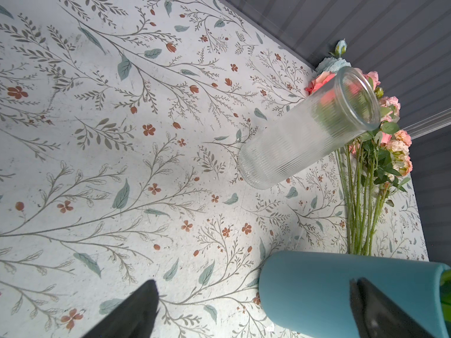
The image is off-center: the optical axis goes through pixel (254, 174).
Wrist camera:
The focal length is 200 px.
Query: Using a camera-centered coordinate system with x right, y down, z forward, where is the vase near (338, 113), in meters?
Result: (0.082, -0.058, 0.195)
